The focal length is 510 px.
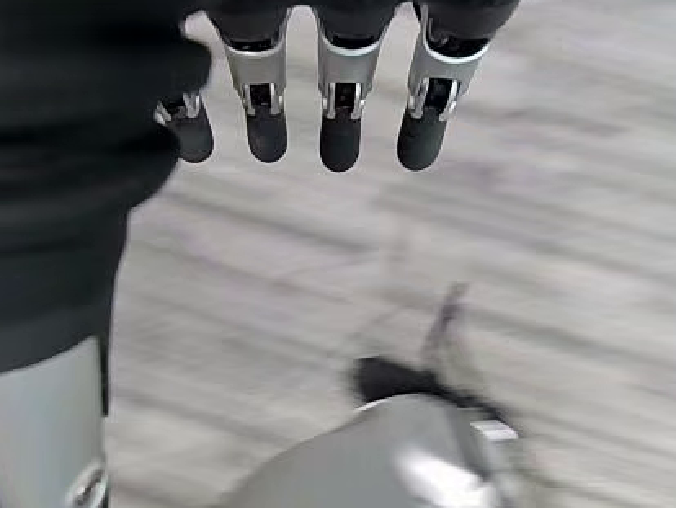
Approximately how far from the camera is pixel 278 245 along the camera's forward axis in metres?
0.632

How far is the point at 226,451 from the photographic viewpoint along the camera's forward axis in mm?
586

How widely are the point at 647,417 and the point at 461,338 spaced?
0.222 m

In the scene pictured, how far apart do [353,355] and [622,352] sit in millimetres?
308

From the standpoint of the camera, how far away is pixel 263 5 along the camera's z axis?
9.0 centimetres

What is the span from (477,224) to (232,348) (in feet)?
1.087

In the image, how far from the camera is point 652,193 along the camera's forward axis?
64.8cm

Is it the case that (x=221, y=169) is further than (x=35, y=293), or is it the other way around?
(x=221, y=169)

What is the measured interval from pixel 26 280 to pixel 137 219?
617mm

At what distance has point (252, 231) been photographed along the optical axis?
2.087 ft

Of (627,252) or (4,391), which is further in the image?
(627,252)

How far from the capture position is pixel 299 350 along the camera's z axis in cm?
60.8

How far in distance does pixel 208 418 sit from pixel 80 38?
59.2 centimetres

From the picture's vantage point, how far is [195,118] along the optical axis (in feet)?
0.444

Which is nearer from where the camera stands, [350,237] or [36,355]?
[36,355]

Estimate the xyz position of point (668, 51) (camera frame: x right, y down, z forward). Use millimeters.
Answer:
(405, -248, 679)

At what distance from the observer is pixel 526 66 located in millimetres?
675

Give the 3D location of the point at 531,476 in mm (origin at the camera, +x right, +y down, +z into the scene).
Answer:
(217, 250, 586)

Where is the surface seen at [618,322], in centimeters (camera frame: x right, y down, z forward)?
(32.3, 8.1, 62.0)

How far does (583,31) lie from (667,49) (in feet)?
0.335

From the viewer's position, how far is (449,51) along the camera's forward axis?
132 millimetres
